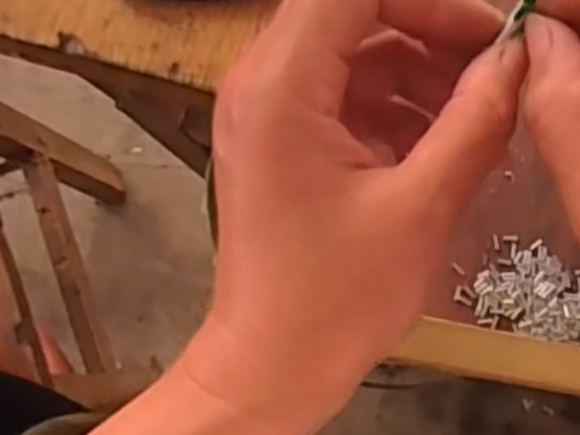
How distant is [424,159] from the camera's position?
0.662 feet

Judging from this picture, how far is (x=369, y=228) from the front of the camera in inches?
7.78

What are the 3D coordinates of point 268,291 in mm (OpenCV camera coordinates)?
(-5, 19, 203)

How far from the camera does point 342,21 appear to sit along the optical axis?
205mm

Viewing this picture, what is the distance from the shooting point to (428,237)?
19.9 centimetres

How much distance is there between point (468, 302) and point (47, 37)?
21.8 cm

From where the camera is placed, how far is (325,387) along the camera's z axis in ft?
0.68

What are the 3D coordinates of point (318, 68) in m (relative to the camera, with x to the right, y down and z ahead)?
(0.008, -0.036, 0.201)

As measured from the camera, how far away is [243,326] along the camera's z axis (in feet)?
0.69

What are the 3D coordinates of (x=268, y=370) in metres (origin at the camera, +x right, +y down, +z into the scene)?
(-0.005, 0.039, 0.207)

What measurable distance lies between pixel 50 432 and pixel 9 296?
34.0cm

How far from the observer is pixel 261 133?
0.20 metres

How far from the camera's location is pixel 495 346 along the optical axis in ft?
0.95

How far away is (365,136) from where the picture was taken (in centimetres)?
26.2

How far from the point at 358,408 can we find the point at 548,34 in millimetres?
636
